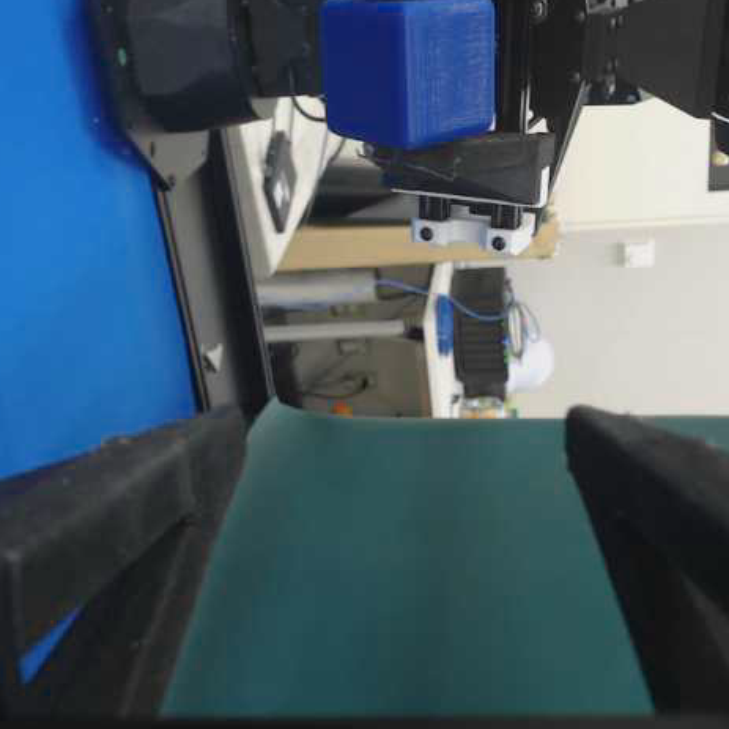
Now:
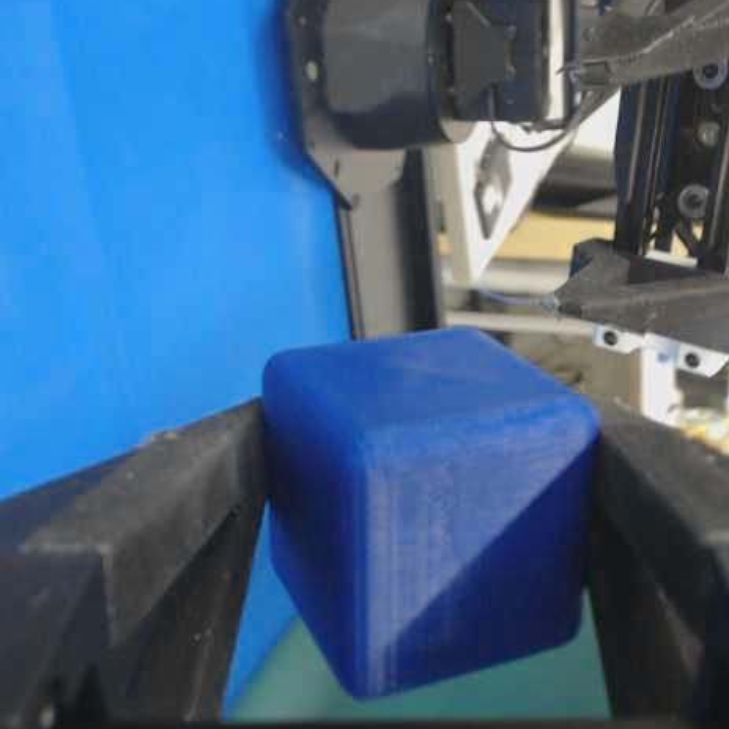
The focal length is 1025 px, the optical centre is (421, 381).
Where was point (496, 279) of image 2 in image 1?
[283, 291]
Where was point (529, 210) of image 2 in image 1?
[309, 217]
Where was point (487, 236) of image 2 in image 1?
[279, 230]
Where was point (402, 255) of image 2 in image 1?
[214, 239]
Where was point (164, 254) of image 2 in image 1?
[8, 228]
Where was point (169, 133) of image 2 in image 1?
[1, 112]
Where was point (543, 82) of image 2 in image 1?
hidden
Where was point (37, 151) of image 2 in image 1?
out of view
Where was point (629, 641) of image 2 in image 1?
on the gripper
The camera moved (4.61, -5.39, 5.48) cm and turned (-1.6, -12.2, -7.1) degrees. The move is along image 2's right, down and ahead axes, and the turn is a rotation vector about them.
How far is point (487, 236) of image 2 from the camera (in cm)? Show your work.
In image 1: (279, 230)
Lens distortion: small
Corrected for the turn = (279, 230) rotated by (1.6, 12.2, 7.1) degrees = (519, 199)
Shift in y = 199 - 236 = -37 px
Pixels from centre = 199 - 381 = -182 px
Depth = (focal length * move down - pixels from centre * move ahead) / shift = (1025 * (-5.39) - (-182) * 5.48) / (-37) = (-5524.75 - (-997.36)) / (-37) = -4527.39 / (-37) = 122.4 cm
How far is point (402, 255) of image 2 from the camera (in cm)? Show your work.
In image 1: (214, 239)
Lens distortion: small
Corrected for the turn = (214, 239) rotated by (1.6, 12.2, 7.1) degrees = (455, 202)
Shift in x = 455 - 402 = 53 px
Pixels from centre = 455 - 421 = 34 px
Depth = (focal length * move right - pixels from centre * move ahead) / shift = (1025 * 4.61 - 34 * 5.48) / 53 = (4725.25 - 186.32) / 53 = 4538.93 / 53 = 85.6 cm
